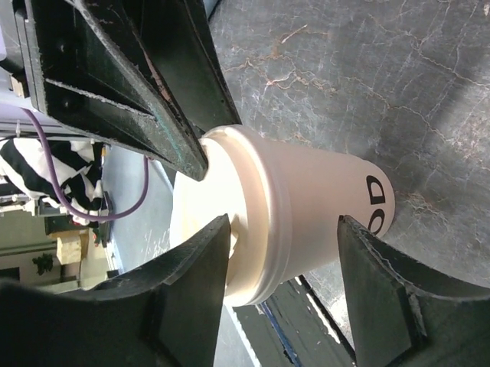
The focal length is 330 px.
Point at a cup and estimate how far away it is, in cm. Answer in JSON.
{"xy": [283, 186], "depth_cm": 13.9}
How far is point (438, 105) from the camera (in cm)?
19.1
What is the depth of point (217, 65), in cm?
17.6
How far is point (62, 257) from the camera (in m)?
4.390
